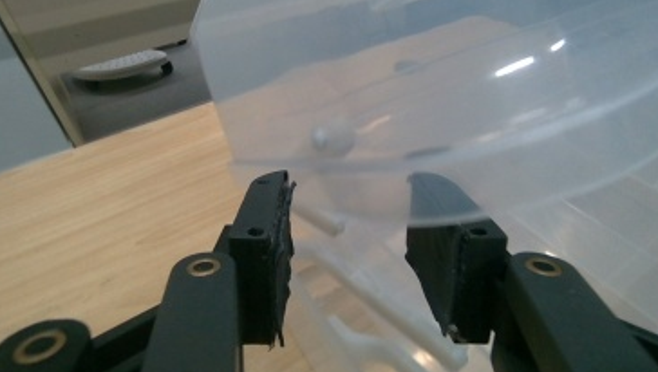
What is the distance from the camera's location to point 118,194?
1.201 feet

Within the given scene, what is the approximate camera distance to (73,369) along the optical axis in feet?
0.16

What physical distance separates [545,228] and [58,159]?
1.555 ft

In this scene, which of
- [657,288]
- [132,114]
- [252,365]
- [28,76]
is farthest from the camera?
[132,114]

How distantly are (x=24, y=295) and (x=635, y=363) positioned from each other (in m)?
0.36

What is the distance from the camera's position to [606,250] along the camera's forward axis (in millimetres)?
304

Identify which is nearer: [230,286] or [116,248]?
[230,286]

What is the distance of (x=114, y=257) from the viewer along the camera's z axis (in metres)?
0.31

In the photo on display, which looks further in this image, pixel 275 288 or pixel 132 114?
pixel 132 114

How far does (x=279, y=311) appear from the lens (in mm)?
80

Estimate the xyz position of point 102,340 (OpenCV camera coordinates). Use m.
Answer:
(-0.036, 0.024, 0.060)

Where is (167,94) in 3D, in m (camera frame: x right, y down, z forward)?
(-0.712, -0.401, 1.682)

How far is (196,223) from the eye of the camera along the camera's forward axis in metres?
0.34

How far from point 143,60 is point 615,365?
196.2 centimetres

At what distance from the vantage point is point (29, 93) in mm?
1130

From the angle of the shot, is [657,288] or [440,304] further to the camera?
[657,288]

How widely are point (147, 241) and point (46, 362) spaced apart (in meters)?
0.30

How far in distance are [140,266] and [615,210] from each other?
39.1 centimetres

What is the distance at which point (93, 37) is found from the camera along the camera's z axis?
1.17 meters

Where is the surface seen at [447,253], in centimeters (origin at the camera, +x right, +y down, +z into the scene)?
(2.4, 1.4, 8.2)

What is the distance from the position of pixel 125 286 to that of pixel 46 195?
6.13 inches

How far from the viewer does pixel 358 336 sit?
26.1 cm

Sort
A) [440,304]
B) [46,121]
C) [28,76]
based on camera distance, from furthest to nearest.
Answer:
1. [46,121]
2. [28,76]
3. [440,304]
